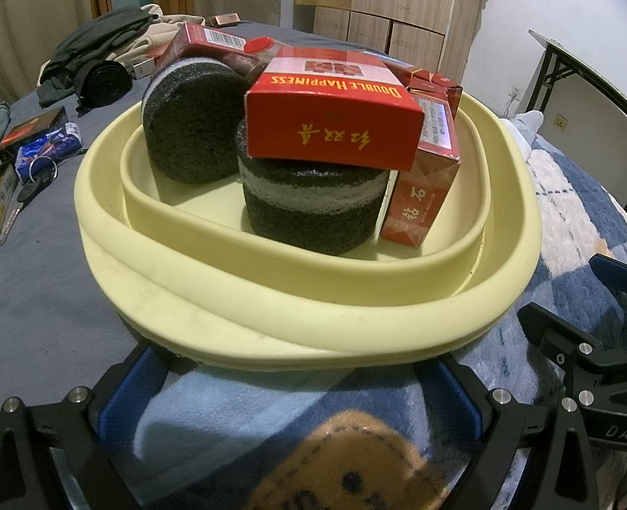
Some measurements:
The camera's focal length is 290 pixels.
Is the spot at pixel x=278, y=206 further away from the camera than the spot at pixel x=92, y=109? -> no
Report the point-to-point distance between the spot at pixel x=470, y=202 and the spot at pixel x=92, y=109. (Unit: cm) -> 35.4 centimeters
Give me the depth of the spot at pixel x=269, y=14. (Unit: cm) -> 136.7 centimeters
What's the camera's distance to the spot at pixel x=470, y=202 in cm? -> 12.9 centimeters
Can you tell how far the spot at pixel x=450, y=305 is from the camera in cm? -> 7.0 centimeters
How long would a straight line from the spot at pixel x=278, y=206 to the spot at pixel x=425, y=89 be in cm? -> 10.2 centimeters
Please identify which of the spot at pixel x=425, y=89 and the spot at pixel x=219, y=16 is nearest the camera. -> the spot at pixel x=425, y=89
